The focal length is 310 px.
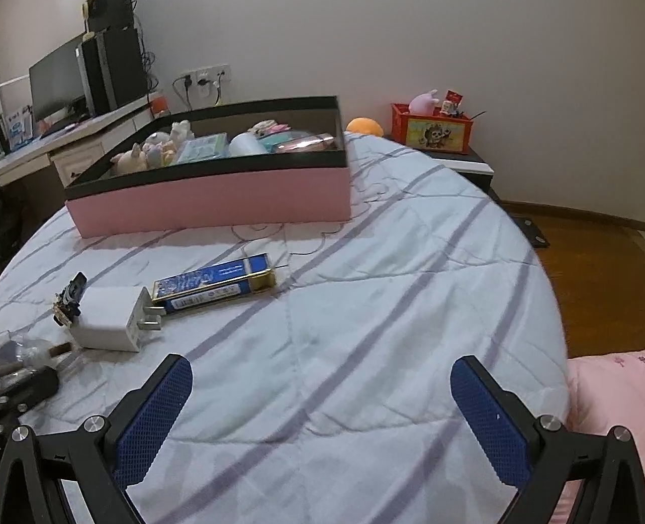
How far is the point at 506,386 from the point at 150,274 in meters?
0.239

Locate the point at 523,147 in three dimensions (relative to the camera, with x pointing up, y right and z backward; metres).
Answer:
(0.622, 1.077, -1.332)

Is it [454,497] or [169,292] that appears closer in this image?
[454,497]

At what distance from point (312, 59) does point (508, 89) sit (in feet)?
3.122

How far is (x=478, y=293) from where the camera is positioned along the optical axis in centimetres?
17.5

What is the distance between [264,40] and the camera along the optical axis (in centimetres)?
108.4

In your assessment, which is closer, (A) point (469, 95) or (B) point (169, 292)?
(B) point (169, 292)

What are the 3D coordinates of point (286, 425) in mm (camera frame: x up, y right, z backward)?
(-72, -16, -123)

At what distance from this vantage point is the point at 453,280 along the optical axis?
0.186 meters

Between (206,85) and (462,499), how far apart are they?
5.076ft

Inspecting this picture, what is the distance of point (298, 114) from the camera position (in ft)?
1.308

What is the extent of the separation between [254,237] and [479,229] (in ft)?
0.584

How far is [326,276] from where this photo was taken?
19.5 centimetres

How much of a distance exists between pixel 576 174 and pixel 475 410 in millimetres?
2074

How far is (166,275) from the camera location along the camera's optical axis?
20.3 cm

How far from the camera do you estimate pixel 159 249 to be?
227 millimetres

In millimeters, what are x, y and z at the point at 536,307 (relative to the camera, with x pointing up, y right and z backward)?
(-28, 138, -164)

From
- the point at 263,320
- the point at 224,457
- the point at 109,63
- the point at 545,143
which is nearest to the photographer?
the point at 224,457

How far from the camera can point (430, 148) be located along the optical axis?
1.185 metres

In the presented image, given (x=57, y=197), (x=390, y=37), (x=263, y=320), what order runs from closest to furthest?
(x=263, y=320)
(x=390, y=37)
(x=57, y=197)

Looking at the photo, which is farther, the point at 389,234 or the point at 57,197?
the point at 57,197

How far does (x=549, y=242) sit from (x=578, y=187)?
1.793 ft

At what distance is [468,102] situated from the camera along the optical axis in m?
1.223
